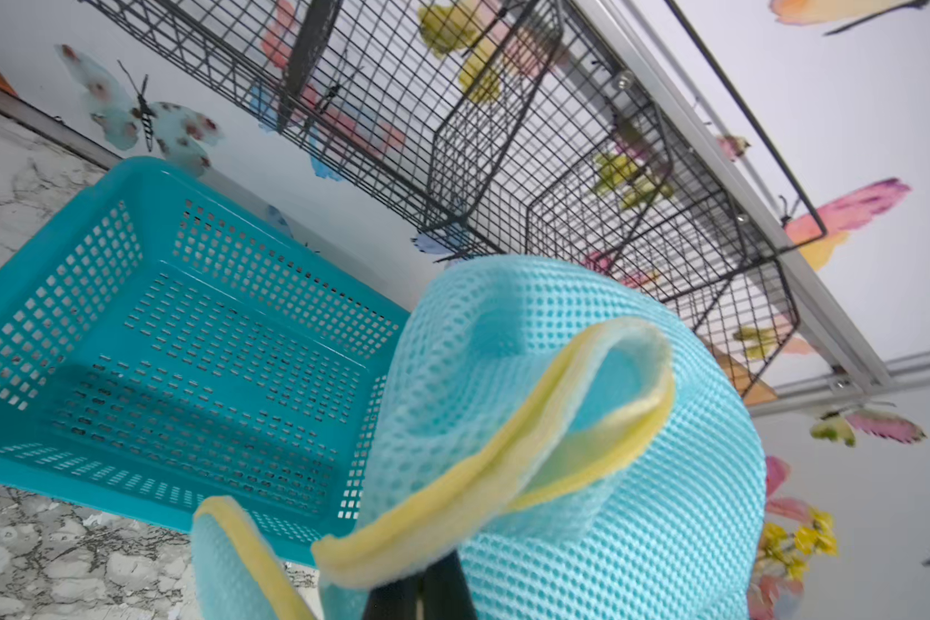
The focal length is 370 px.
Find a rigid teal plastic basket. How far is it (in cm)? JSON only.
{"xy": [162, 363], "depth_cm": 38.1}
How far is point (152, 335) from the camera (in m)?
0.385
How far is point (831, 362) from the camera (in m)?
0.536
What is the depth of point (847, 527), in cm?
50.6
